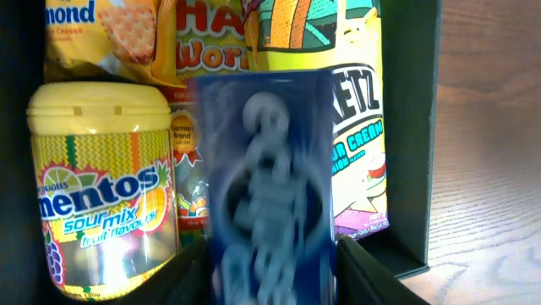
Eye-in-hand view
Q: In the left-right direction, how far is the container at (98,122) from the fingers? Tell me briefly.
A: About 67 millimeters left, I think.
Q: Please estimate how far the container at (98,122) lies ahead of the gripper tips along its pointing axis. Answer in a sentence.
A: The container at (98,122) is 29 millimeters ahead.
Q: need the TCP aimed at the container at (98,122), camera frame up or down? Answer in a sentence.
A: Move the hand up.
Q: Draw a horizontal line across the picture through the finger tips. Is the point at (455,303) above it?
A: No.
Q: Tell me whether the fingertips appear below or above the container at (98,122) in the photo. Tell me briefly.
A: The fingertips appear below the container at (98,122) in the photo.
